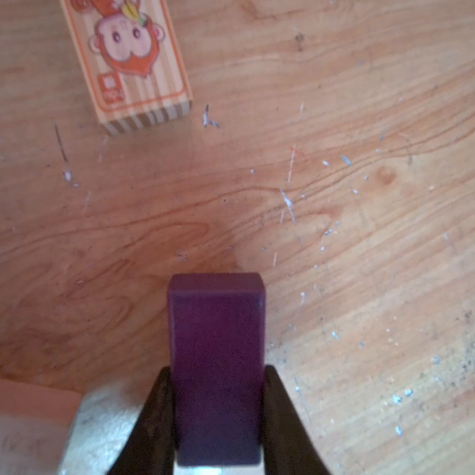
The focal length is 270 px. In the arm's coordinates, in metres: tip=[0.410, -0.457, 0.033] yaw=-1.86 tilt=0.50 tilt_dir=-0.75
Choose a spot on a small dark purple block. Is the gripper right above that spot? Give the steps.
Small dark purple block: pixel (216, 348)
Spot straight below the gripper: (221, 379)
Offset right in the image ≈ -0.005 m
Offset up in the image ≈ 0.017 m
Image right, in the arm's axes = (cos(yaw), sin(yaw)) = (cos(-1.86), sin(-1.86)) = (-0.285, -0.958)
Image up, in the arm's axes = (-sin(yaw), cos(yaw)) = (0.958, -0.285)
Move = offset right * image right + offset up * image up = -0.005 * (-0.285, -0.958) + 0.017 * (0.958, -0.285) = (0.018, 0.000) m
Goal = tip + move = (0.410, -0.457) + (0.018, 0.000) = (0.428, -0.457) m
Distance to move = sqrt(0.018^2 + 0.000^2) = 0.018 m
Lined up (within 0.02 m)? 0.018 < 0.02, so yes
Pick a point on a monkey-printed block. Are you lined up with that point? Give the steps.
Monkey-printed block: pixel (132, 62)
Spot straight below the gripper: (221, 379)
Offset right in the image ≈ -0.029 m
Offset up in the image ≈ 0.099 m
Image right, in the arm's axes = (cos(yaw), sin(yaw)) = (cos(-1.86), sin(-1.86)) = (-0.285, -0.958)
Image up, in the arm's axes = (-sin(yaw), cos(yaw)) = (0.958, -0.285)
Move = offset right * image right + offset up * image up = -0.029 * (-0.285, -0.958) + 0.099 * (0.958, -0.285) = (0.103, 0.000) m
Goal = tip + move = (0.410, -0.457) + (0.103, 0.000) = (0.513, -0.457) m
Distance to move = sqrt(0.103^2 + 0.000^2) = 0.103 m
Lined up (within 0.02 m)? 0.103 >= 0.02, so no
